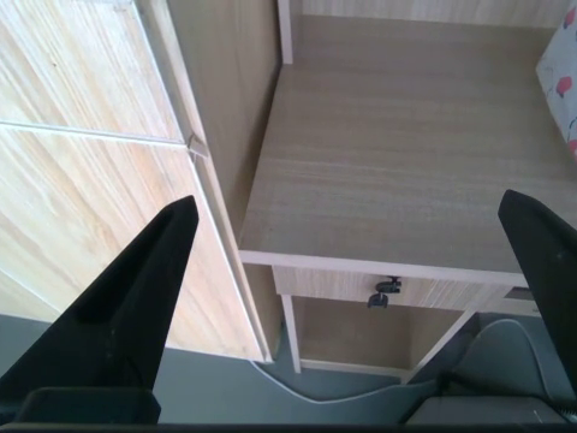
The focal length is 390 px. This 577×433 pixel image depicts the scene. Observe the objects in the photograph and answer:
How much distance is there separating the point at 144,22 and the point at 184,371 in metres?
0.94

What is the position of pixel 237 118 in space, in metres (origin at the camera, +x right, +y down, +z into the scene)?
(-0.059, -0.111, 0.456)

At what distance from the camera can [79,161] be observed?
0.40 meters

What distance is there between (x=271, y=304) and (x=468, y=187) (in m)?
0.48

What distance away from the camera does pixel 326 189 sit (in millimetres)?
460

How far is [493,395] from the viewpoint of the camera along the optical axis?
0.95m

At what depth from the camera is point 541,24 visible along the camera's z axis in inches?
25.08

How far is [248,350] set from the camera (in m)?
0.89

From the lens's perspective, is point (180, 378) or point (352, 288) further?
point (180, 378)

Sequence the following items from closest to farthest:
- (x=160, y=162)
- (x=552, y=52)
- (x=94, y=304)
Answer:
1. (x=94, y=304)
2. (x=160, y=162)
3. (x=552, y=52)

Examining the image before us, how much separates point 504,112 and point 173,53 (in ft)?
1.46

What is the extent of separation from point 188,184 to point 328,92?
26.3cm

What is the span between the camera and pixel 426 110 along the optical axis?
53.6 cm

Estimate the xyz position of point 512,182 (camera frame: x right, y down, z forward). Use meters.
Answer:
(0.266, -0.041, 0.462)

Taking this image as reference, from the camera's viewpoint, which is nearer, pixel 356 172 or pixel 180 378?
pixel 356 172

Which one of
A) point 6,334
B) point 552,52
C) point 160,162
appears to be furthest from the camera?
point 6,334

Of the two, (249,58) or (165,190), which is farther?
(249,58)

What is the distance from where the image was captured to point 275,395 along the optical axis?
3.209 feet

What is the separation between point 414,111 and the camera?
536mm

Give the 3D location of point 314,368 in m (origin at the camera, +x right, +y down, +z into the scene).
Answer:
(0.063, 0.388, 1.007)

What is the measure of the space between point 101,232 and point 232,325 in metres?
0.33

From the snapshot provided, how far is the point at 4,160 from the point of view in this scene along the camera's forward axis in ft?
1.40

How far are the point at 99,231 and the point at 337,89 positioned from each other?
37.2 centimetres
